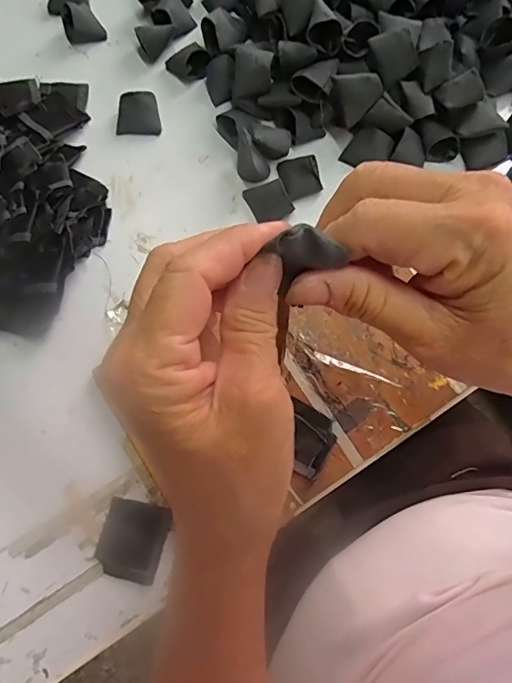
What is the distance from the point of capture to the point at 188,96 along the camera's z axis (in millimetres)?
472

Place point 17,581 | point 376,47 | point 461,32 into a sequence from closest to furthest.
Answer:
point 17,581
point 376,47
point 461,32

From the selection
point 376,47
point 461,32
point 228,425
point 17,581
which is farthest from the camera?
point 461,32

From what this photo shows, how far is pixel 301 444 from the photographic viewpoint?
1.188 ft

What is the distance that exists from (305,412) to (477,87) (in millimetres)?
322

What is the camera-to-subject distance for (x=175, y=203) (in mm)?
436

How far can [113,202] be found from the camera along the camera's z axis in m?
0.431

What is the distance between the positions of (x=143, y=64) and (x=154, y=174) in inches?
5.16

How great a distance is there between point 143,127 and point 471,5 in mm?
331

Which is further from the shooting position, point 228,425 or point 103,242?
point 103,242

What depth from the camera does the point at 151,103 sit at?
1.455 ft

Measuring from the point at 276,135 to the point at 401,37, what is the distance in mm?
134

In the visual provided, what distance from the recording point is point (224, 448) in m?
0.147

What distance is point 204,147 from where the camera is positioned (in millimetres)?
454

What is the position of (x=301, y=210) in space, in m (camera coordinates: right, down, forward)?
(0.042, -0.121, 0.433)

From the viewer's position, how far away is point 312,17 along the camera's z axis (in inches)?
15.89

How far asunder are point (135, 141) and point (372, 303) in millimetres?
370

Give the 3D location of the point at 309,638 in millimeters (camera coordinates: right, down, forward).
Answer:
(35, 195, 307)

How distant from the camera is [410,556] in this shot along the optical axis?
323 millimetres

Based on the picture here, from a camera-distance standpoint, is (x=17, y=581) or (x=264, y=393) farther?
(x=17, y=581)

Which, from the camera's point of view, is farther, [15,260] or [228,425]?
[15,260]

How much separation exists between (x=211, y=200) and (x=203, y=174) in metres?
0.030

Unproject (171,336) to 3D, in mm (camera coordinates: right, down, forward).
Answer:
(-26, -1, 142)
